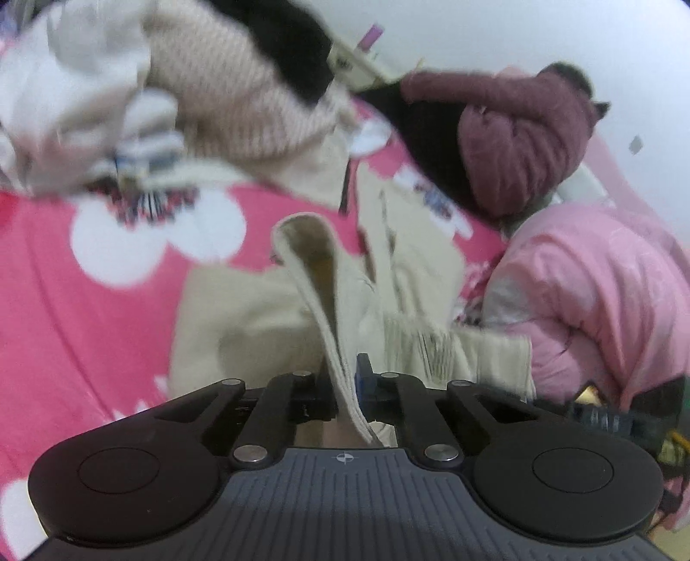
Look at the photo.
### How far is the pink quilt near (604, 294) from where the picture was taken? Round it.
~33 cm

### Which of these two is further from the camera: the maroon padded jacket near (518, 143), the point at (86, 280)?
The maroon padded jacket near (518, 143)

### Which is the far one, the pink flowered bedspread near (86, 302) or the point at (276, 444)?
The pink flowered bedspread near (86, 302)

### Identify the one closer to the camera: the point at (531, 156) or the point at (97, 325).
The point at (97, 325)

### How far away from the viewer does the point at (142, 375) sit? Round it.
~18 cm

